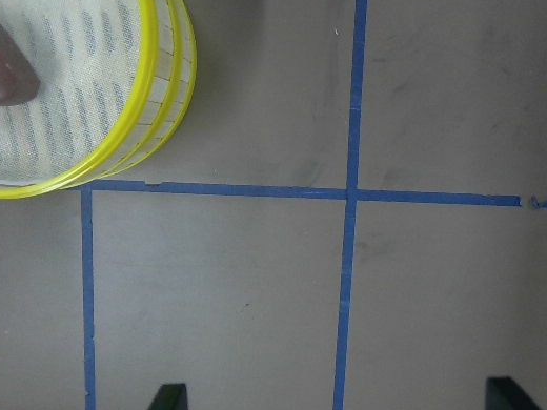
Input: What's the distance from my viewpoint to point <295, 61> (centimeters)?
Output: It's roughly 42.8 cm from the lens.
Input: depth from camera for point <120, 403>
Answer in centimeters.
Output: About 48.8 cm.
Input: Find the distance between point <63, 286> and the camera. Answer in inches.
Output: It's 18.7 in away.
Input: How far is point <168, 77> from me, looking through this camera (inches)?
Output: Roughly 13.9 in from the viewpoint.
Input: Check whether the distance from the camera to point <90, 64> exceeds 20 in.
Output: Nope
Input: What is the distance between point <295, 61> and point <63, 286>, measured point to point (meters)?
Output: 0.302 m or so.
